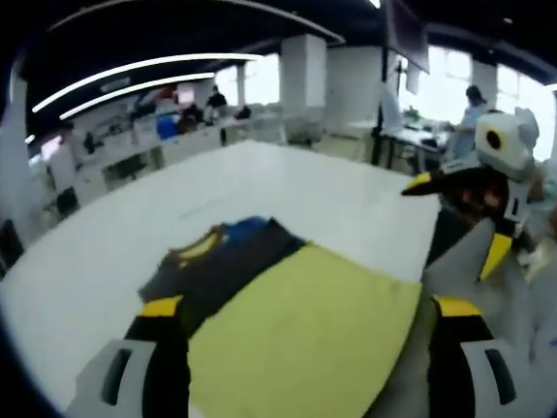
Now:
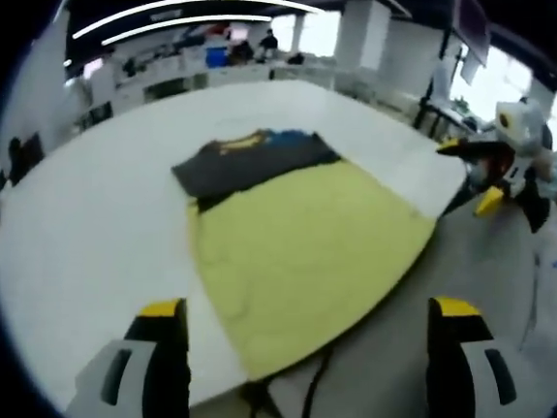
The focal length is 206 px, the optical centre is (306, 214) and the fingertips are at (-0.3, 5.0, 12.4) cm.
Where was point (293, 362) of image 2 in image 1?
out of view
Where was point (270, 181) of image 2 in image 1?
[238, 296]
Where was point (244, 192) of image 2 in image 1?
[214, 316]
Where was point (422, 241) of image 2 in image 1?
[411, 313]
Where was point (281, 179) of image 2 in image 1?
[248, 290]
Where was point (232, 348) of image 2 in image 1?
out of view
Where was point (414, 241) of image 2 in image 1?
[401, 316]
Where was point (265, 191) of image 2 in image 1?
[236, 309]
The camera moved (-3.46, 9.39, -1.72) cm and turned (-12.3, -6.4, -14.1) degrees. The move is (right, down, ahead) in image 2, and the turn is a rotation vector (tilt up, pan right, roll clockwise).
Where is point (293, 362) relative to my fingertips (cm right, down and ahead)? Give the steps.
Same point in image 1: out of view, so can't triangulate
Depth ≈ 16.0 cm
Right of the camera ≈ -1.3 cm
Down from the camera ≈ 14.2 cm
From the fingertips = (right, down, depth) - fingertips = (-1.3, 14.2, 16.0) - (-0.3, 5.0, 12.4) = (-1.0, 9.2, 3.6) cm
Between the fingers? no
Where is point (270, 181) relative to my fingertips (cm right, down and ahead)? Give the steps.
Same point in image 1: (238, 296)
Lens distortion: too large to triangulate
Depth ≈ 34.8 cm
Right of the camera = (x - centre x) * depth / focal length = (270 - 306) * 34.8 / 206 = -6.1 cm
Down from the camera = (y - centre y) * depth / focal length = (181 - 214) * 34.8 / 206 = -5.6 cm
From the fingertips = (right, down, depth) - fingertips = (-6.1, -5.6, 34.8) - (-0.3, 5.0, 12.4) = (-5.8, -10.6, 22.4) cm
Between the fingers? no
